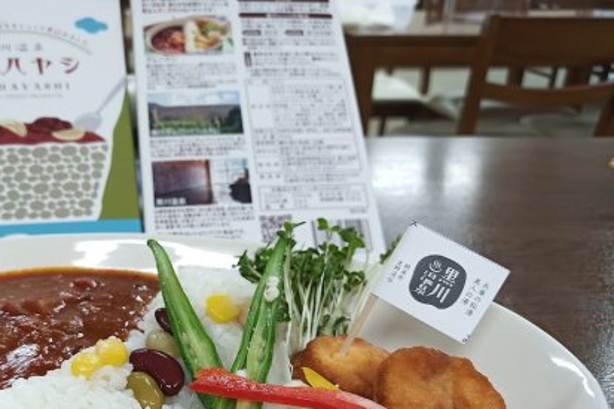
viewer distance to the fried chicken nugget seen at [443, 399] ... 28.5 cm
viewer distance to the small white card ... 30.7 cm
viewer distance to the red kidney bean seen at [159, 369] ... 31.1 cm
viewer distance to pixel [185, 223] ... 39.9 cm
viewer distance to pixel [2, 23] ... 41.3 cm
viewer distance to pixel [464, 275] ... 30.6 cm
